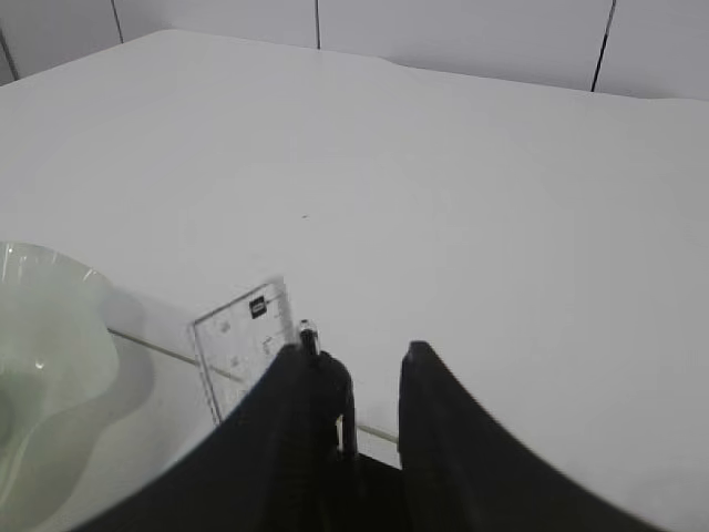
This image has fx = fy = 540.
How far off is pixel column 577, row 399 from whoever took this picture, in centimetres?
Maybe 30 centimetres.
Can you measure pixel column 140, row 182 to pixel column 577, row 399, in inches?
Looks like 16 inches.
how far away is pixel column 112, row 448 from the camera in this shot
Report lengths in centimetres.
Close to 28 centimetres.
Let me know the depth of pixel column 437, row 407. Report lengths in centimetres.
Somewhere near 9 centimetres.
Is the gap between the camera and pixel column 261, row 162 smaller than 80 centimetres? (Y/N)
Y.
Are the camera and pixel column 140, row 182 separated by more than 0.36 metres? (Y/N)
Y.
